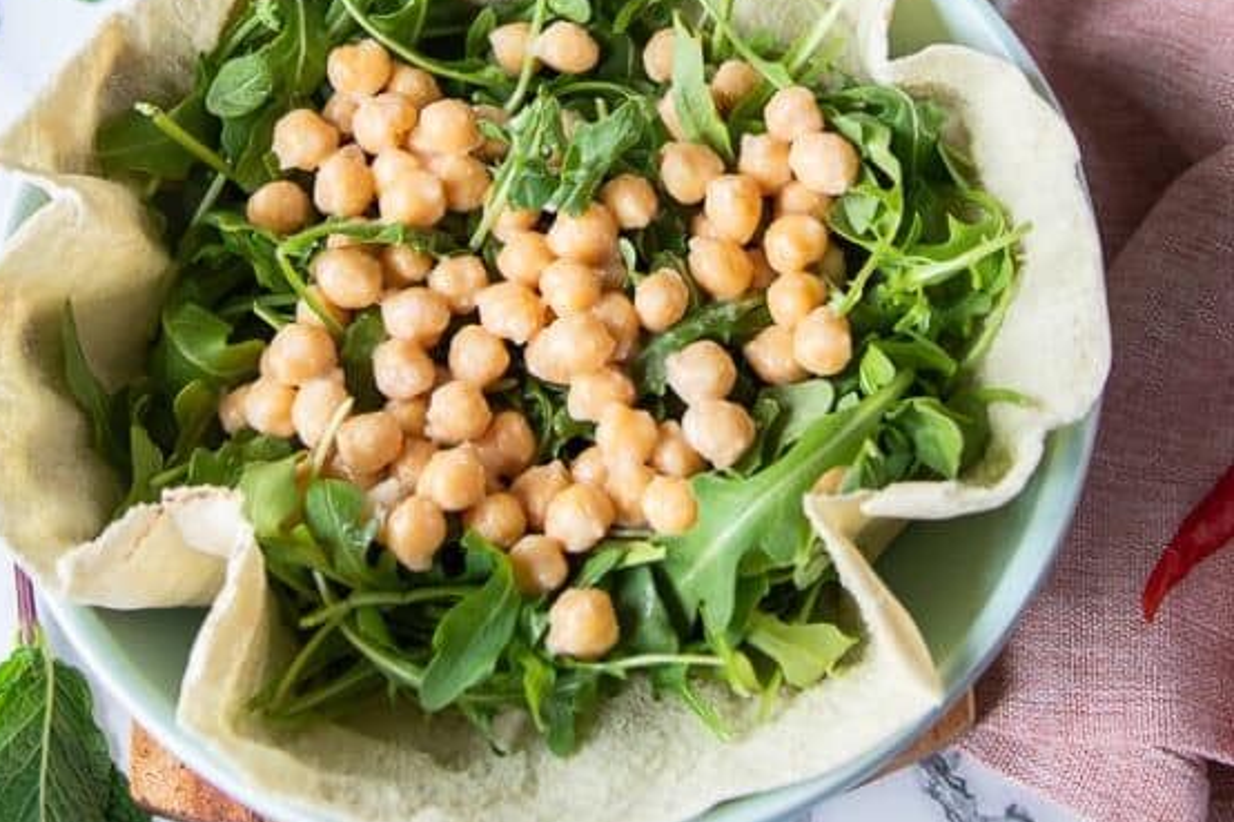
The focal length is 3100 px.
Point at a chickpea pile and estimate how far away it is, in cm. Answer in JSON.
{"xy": [537, 315], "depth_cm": 62.1}
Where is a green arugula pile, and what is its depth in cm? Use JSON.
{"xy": [546, 159], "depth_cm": 63.5}
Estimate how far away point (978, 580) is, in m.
0.596
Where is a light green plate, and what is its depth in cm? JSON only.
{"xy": [916, 564], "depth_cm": 60.8}
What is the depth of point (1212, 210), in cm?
67.8
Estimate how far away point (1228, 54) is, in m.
0.694
